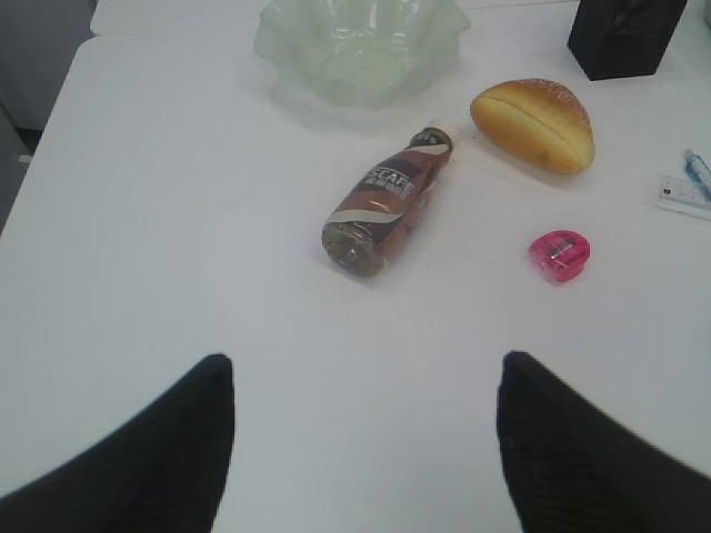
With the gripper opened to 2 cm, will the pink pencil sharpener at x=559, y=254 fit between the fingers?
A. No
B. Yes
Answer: A
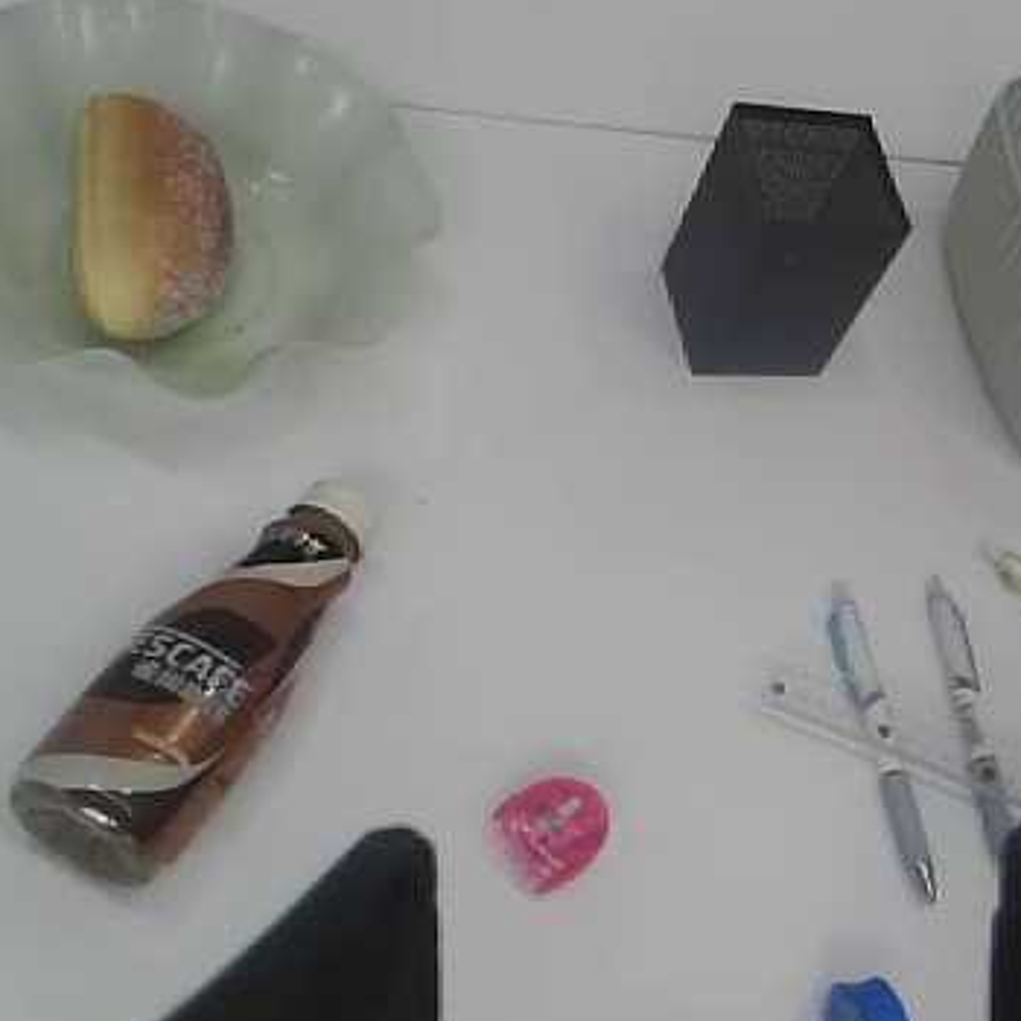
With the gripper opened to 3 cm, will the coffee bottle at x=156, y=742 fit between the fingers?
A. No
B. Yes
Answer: A
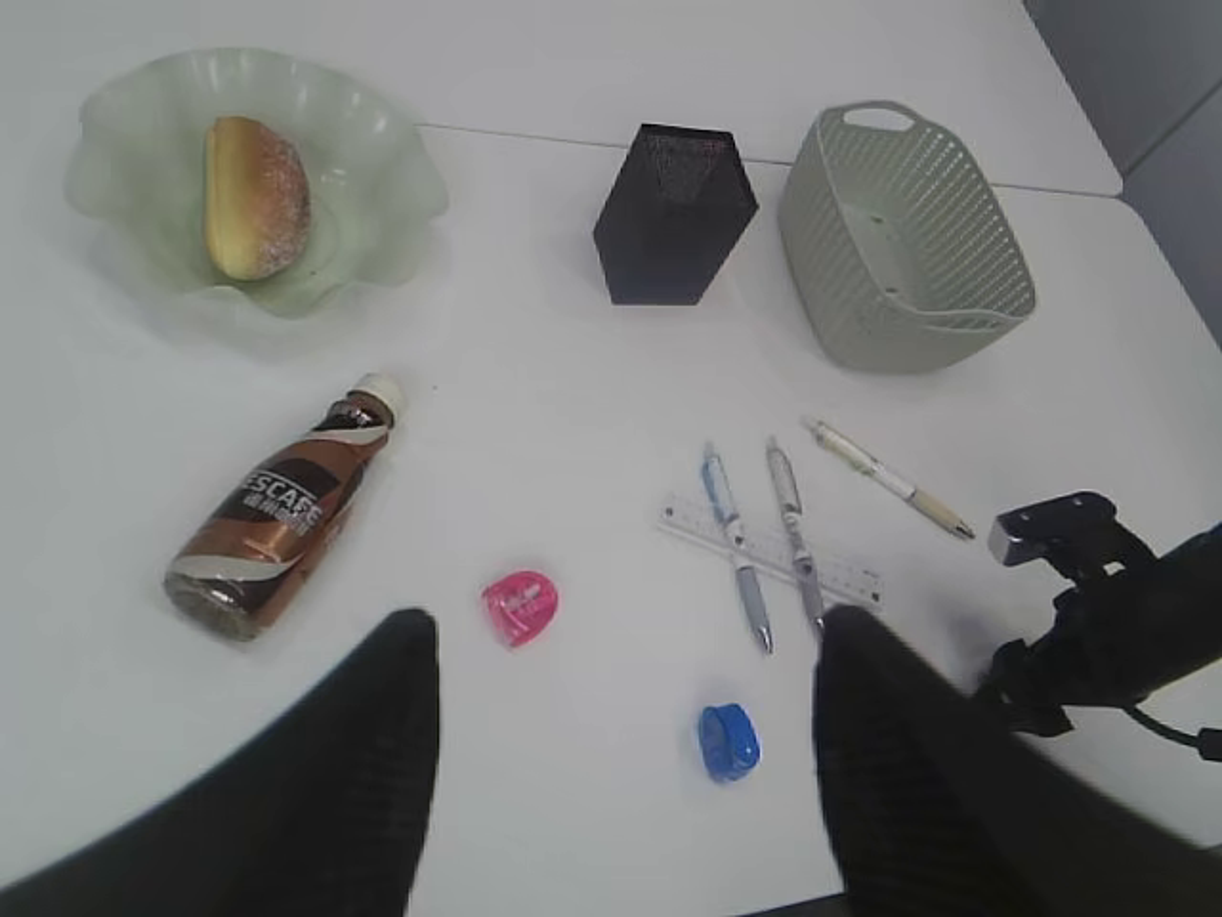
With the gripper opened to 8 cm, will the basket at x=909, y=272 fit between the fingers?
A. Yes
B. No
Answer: B
